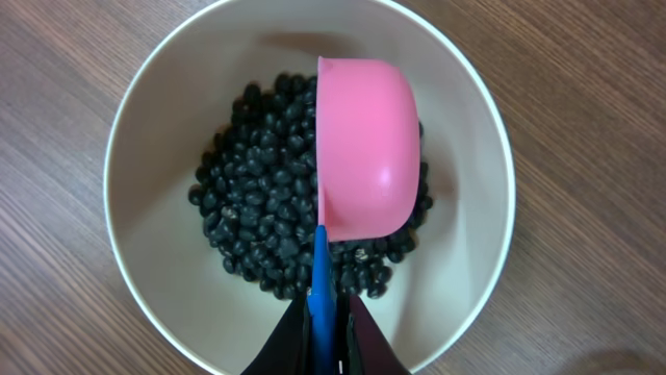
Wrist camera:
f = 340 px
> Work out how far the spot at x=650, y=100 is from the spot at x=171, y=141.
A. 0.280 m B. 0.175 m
A.
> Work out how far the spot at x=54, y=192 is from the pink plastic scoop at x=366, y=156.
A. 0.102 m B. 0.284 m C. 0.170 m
B.
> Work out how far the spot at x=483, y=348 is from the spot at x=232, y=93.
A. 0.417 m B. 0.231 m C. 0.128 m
B.
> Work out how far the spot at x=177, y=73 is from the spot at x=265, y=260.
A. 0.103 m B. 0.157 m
A.
